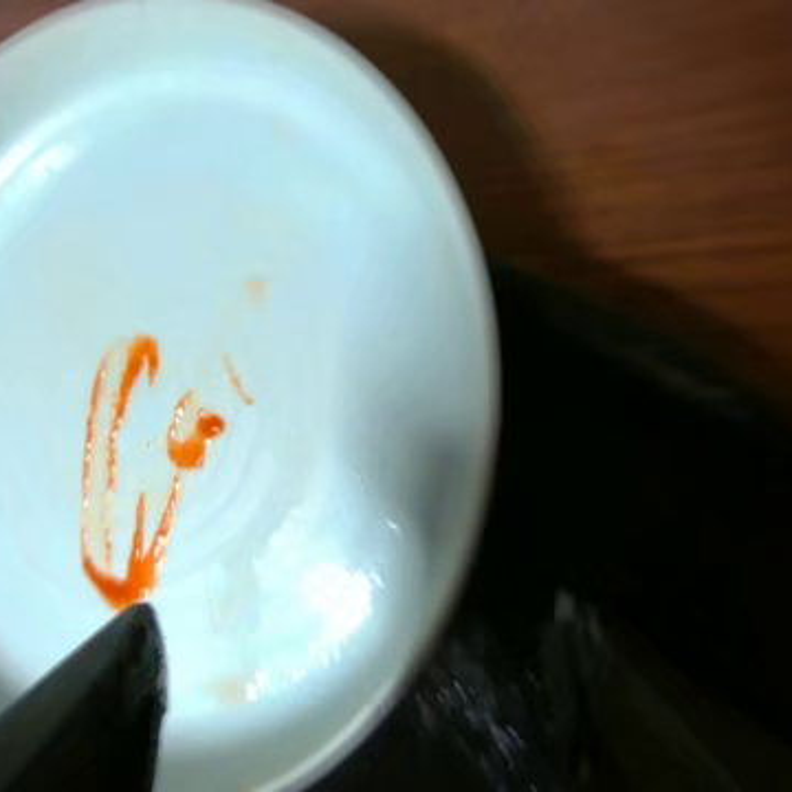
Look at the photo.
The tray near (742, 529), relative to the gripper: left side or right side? Right
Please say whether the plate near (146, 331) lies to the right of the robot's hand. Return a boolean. False
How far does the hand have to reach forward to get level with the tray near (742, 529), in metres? 0.035 m
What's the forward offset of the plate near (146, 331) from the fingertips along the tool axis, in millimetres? 97 mm
